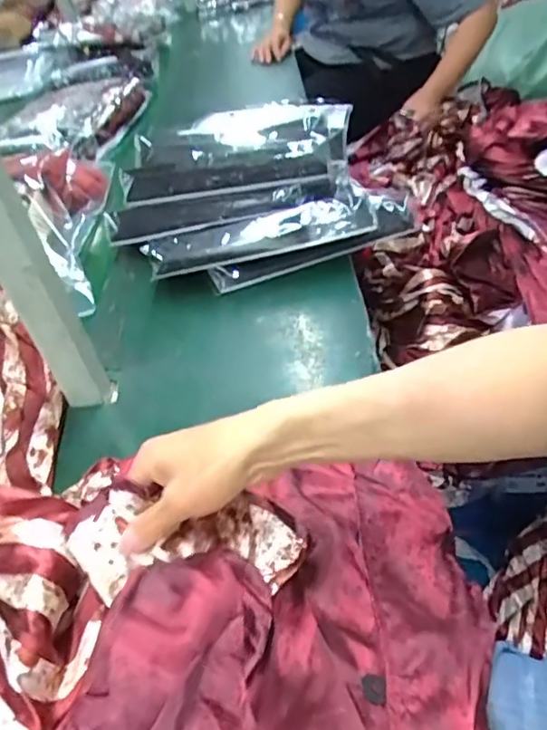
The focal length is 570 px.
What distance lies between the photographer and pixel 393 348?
3.036ft

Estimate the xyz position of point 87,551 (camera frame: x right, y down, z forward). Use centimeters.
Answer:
(-14.4, 14.4, 44.5)

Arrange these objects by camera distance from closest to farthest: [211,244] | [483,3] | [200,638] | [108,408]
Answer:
[200,638] < [108,408] < [211,244] < [483,3]

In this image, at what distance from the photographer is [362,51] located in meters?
1.457

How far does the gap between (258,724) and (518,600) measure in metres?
0.829

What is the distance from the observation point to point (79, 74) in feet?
5.123

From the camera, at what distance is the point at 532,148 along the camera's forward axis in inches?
44.45

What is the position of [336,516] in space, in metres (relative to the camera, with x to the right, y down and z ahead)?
(0.052, 0.126, 0.476)

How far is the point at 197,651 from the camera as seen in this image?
0.357 metres

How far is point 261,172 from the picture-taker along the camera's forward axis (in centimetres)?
79.1

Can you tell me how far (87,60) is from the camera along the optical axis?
5.174ft

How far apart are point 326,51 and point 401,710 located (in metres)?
1.588

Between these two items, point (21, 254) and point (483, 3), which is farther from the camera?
point (483, 3)

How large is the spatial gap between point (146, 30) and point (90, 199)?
0.975 meters

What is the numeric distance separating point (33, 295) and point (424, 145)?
3.260ft

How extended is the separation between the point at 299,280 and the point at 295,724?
20.87 inches

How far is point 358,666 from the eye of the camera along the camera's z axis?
0.374 metres

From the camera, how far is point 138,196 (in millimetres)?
830

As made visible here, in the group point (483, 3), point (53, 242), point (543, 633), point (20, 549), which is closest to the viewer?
point (20, 549)

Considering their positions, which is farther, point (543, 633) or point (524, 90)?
point (524, 90)

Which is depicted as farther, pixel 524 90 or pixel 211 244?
pixel 524 90

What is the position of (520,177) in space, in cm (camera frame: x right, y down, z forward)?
(49.6, -37.6, 115.5)

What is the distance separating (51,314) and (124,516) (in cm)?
22.2
